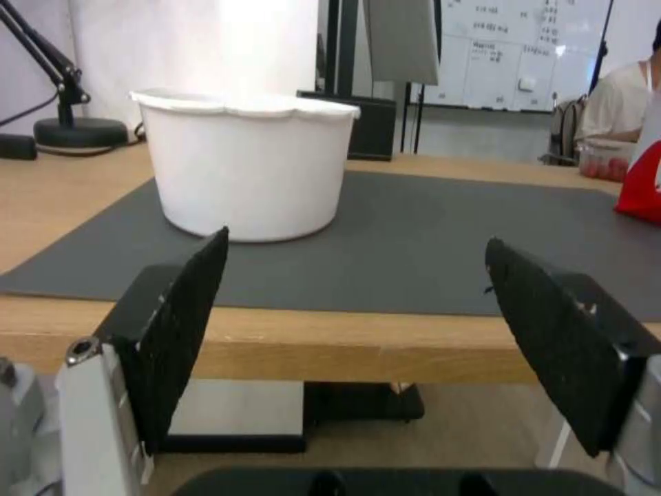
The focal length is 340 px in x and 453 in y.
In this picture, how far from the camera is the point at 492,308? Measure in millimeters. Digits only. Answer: 271
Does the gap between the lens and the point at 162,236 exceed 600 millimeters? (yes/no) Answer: No
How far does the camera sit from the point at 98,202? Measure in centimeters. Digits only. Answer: 38.7
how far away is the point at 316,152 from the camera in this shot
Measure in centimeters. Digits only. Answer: 31.0
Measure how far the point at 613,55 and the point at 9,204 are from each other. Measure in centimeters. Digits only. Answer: 382.5
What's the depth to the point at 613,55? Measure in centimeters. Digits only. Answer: 277.2
